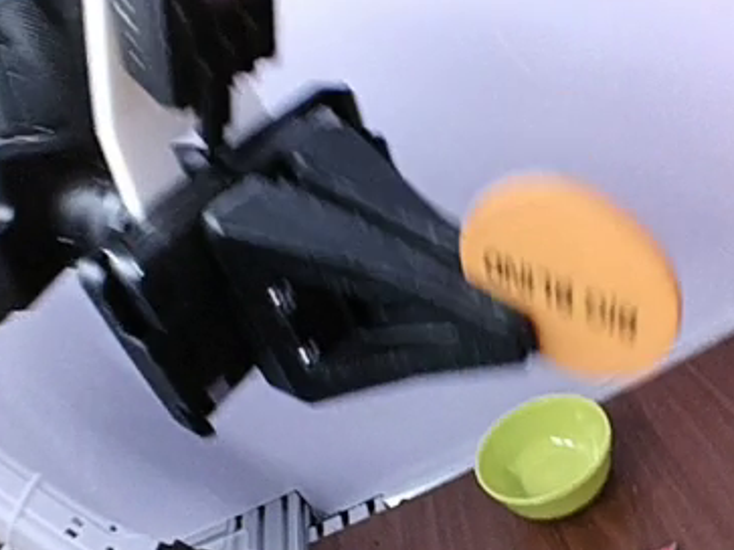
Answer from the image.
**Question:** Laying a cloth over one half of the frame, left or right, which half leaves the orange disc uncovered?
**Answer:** Left.

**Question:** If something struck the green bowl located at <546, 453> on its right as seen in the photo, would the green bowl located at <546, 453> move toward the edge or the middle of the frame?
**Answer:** The middle.

